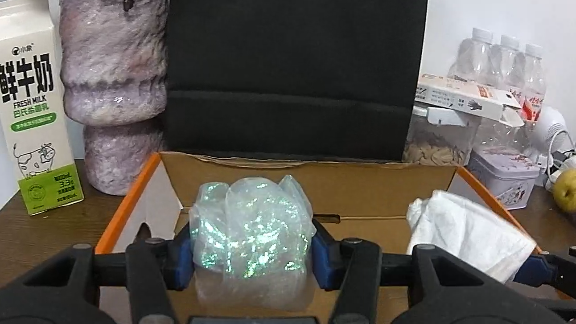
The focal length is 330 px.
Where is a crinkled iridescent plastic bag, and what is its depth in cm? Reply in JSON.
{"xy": [252, 230], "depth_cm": 11.8}
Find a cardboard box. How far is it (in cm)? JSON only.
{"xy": [356, 200], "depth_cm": 33.3}
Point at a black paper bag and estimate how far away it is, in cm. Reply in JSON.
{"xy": [299, 6], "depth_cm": 28.7}
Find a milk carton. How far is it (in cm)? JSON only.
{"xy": [29, 95], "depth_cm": 27.0}
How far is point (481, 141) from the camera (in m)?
0.403
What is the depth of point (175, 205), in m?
0.329
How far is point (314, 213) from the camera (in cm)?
34.3
